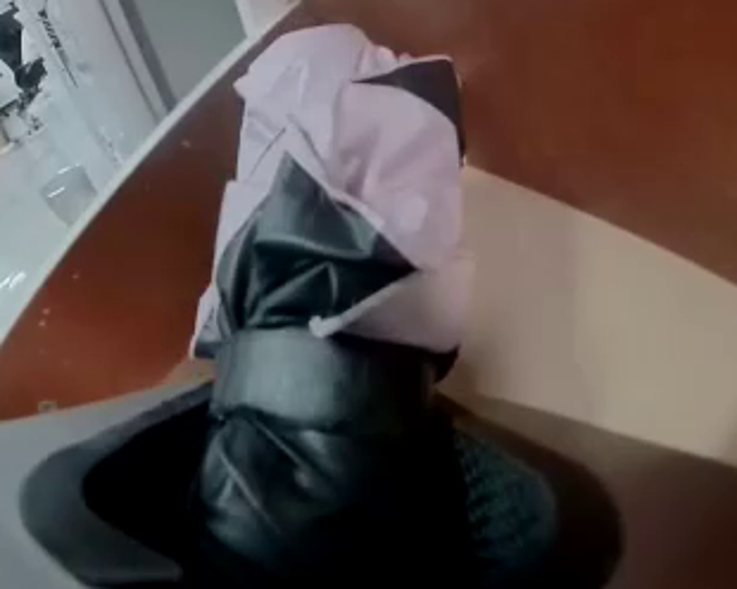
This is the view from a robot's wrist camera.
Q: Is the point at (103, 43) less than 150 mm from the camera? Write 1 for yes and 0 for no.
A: 0
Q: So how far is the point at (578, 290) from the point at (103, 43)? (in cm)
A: About 38.1 cm.
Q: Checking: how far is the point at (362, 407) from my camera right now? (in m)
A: About 0.072 m.
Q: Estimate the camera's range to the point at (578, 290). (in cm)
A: About 15.0 cm.
